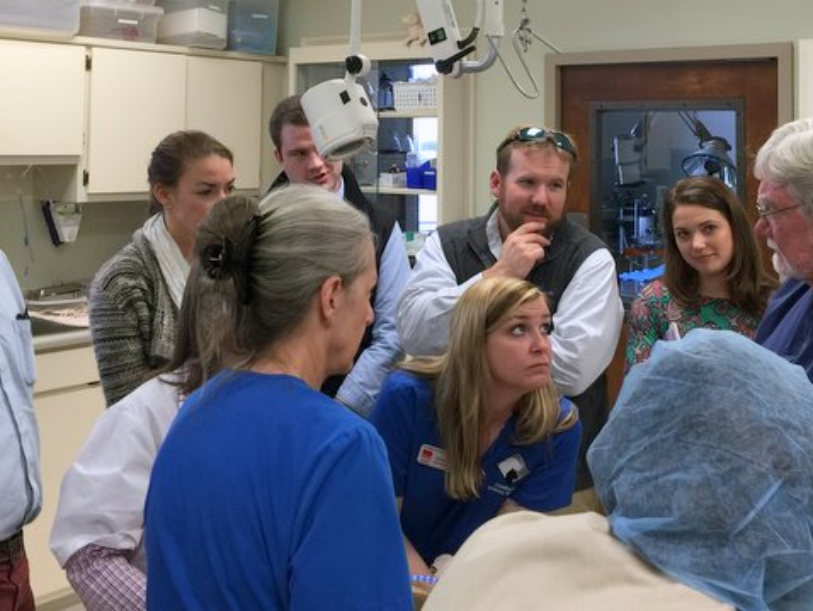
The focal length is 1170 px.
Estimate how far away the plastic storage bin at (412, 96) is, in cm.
452.0
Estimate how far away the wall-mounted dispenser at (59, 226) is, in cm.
451.6
